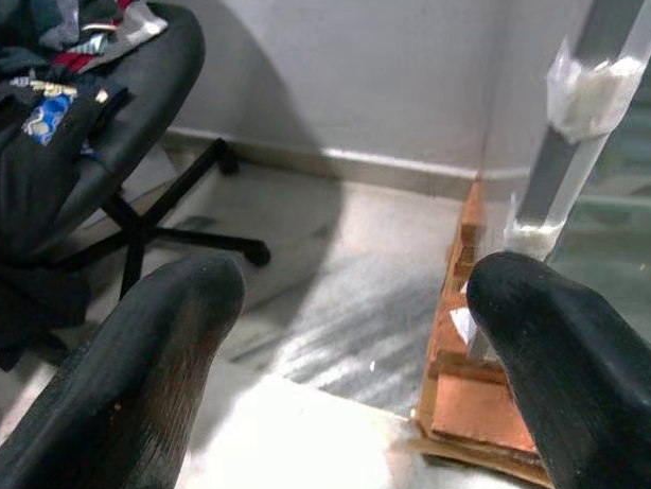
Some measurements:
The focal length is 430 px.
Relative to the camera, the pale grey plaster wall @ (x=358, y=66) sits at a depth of 31 in.
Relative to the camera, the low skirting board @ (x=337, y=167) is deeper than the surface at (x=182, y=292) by 37 in.
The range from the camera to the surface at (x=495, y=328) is 3 in.
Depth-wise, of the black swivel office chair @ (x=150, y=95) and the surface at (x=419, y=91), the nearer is the black swivel office chair @ (x=150, y=95).
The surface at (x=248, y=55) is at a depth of 33 in.
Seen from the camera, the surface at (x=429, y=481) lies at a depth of 27 in.
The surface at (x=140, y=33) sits 25 in from the camera.
